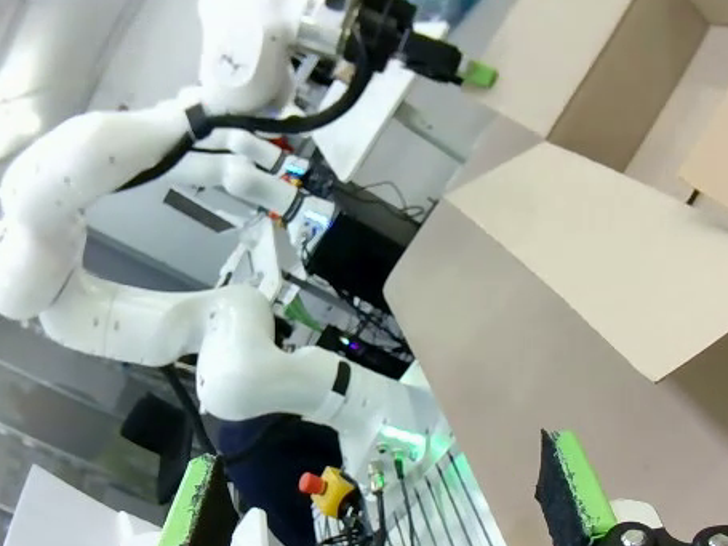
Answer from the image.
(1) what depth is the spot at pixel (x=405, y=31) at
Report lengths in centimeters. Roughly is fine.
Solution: 57 cm
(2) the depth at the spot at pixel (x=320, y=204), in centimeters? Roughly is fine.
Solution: 202 cm
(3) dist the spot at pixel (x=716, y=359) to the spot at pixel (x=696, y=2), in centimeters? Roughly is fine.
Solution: 38 cm
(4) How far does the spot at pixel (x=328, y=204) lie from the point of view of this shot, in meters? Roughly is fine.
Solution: 2.01 m
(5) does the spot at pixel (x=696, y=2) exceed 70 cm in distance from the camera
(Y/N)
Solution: N
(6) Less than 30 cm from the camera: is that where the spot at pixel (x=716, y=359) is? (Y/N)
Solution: N
